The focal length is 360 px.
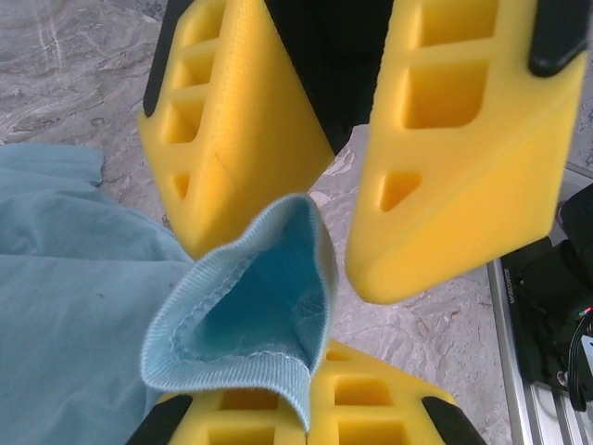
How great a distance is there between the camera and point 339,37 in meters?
0.11

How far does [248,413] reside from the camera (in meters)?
0.06

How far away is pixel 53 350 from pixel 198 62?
219 mm

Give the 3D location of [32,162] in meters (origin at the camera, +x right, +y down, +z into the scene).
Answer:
(-0.230, -0.052, 0.308)

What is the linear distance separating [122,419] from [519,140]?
0.25 metres

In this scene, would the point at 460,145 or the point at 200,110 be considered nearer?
the point at 460,145

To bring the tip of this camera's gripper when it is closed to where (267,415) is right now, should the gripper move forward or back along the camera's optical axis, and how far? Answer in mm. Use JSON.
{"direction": "back", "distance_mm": 34}

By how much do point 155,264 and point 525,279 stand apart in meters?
0.35

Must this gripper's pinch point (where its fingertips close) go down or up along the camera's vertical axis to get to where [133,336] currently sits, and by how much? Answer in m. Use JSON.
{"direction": "down", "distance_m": 0.037}

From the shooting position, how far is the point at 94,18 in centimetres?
46.8

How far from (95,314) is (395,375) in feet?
0.71

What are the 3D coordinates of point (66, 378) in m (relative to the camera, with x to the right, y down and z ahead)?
(-0.141, 0.094, 0.216)

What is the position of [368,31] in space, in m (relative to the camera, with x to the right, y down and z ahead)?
(0.019, -0.054, 0.102)

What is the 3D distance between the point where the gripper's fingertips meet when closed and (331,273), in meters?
0.04

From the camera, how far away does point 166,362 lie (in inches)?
2.21

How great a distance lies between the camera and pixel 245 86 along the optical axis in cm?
7.7

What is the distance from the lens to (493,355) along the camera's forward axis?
0.33 metres

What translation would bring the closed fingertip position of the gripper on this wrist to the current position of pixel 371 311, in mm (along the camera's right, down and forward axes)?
(60, 42, 224)

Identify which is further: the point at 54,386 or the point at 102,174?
the point at 102,174

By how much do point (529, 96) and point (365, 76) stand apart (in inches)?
2.96

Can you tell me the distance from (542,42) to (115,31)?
0.55 metres

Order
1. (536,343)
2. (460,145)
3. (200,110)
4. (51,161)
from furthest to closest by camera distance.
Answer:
(536,343) → (51,161) → (200,110) → (460,145)

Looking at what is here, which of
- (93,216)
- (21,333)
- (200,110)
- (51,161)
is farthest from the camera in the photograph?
(51,161)

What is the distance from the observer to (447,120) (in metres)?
0.06

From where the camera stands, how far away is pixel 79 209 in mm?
263

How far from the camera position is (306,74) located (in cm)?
10.0
